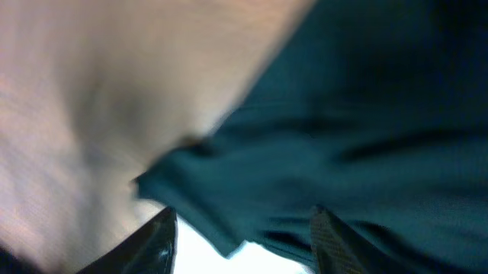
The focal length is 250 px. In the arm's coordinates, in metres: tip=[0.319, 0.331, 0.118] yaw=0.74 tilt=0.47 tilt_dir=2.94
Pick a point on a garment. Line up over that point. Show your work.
Garment: pixel (353, 136)
Spot straight below the gripper: (284, 169)
Error right in the picture ≈ 0.055 m
Error up in the picture ≈ 0.030 m
Picture right, in the arm's axes = (cos(yaw), sin(yaw)) = (cos(0.74), sin(0.74)) = (0.738, 0.674)
Picture up, in the arm's axes = (-sin(yaw), cos(yaw)) = (-0.674, 0.738)
Move = error right × picture right + error up × picture up = 0.055 × (0.738, 0.674) + 0.030 × (-0.674, 0.738) = (0.020, 0.059) m
New position = tip + move = (0.319, 0.331) + (0.020, 0.059) = (0.339, 0.390) m
Distance to move = √(0.020² + 0.059²) = 0.062 m
Lined up before the move (within 0.02 m)? 0.062 ≥ 0.02, so no
